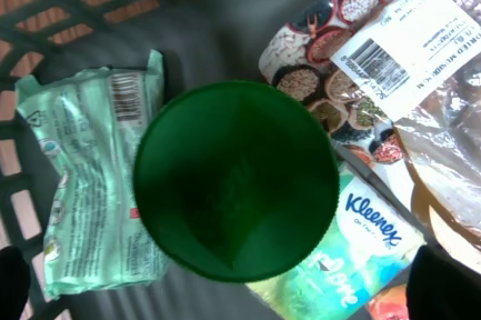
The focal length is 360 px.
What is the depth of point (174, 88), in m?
0.195
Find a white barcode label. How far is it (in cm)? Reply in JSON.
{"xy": [413, 50], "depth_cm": 15.1}
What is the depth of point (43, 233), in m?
0.200
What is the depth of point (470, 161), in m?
0.150
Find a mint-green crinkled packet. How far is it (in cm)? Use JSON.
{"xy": [79, 197], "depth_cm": 18.7}
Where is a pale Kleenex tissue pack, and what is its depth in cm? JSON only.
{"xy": [373, 223], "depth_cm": 16.1}
